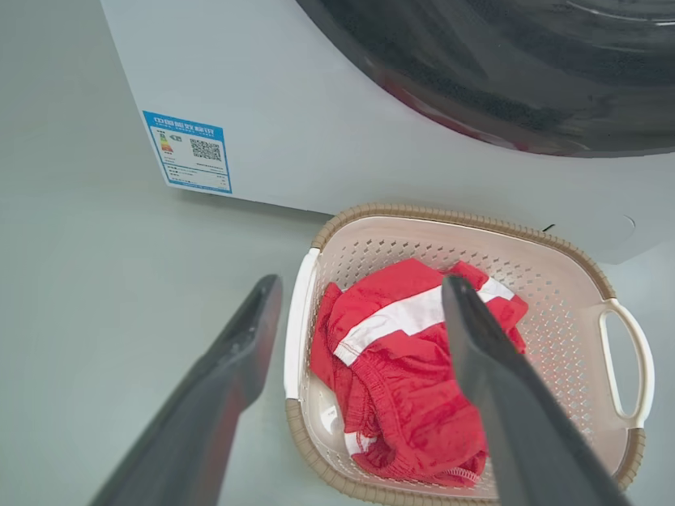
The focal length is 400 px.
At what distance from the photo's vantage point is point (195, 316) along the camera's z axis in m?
0.444

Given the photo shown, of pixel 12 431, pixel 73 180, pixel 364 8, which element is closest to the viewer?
pixel 364 8

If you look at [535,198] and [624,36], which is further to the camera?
[535,198]

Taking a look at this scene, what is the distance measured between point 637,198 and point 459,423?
30.9 cm

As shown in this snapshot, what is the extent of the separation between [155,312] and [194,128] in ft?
0.656

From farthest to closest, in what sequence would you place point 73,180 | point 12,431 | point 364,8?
point 73,180 > point 12,431 > point 364,8

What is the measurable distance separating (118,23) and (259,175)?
18.3 cm

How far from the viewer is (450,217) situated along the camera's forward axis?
1.238 ft

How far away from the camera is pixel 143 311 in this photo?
0.434 m

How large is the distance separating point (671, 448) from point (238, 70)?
69.2 cm

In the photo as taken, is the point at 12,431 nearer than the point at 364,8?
No

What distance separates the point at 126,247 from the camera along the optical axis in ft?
1.534

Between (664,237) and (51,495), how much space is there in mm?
712

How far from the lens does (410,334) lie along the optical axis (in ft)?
1.280

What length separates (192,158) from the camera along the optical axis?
435 mm

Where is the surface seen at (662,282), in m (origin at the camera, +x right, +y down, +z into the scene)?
(0.549, 0.049, 0.620)

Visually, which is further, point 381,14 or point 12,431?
point 12,431

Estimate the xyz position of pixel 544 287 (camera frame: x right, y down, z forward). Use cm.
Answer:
(22.4, 3.6, 41.0)

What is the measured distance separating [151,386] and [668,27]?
51.6 centimetres

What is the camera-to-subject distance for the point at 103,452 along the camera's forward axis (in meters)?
0.352

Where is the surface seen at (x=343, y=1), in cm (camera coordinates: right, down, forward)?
(0.4, -15.1, 24.1)

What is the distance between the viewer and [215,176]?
18.06 inches

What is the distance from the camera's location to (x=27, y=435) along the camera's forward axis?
1.153 feet
